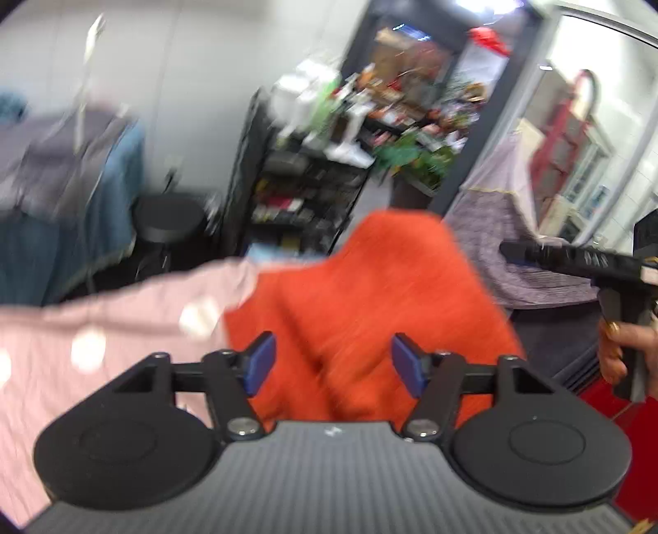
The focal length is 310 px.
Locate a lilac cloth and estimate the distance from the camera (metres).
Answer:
[506, 230], 1.370 metres

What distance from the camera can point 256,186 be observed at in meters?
0.837

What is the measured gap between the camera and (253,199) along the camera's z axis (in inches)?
33.68

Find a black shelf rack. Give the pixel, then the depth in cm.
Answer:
[304, 181], 86.2 cm

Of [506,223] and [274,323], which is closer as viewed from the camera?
[274,323]

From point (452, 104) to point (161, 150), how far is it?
144.62 inches

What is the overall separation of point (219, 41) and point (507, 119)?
5.081 feet

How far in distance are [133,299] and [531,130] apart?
2.036 metres

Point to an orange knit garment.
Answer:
(362, 296)

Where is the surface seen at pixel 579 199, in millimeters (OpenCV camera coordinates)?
(2153, -555, 1963)

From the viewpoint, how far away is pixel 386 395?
0.175m

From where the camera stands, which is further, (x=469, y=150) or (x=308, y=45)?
(x=469, y=150)

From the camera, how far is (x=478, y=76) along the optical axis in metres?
3.058

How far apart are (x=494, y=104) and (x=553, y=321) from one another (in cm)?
124.6

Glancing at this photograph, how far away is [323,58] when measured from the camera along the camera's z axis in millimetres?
890

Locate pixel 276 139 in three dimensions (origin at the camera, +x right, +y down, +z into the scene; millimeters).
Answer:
(-150, -335, 773)

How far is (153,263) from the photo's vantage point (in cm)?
107.2

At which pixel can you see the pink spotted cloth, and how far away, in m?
(103,329), 0.348 m

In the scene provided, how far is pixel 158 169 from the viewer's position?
3.833 feet

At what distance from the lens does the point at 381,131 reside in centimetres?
335.2

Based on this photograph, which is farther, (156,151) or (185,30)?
(156,151)

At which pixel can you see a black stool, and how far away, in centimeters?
[169, 218], 95.8 centimeters
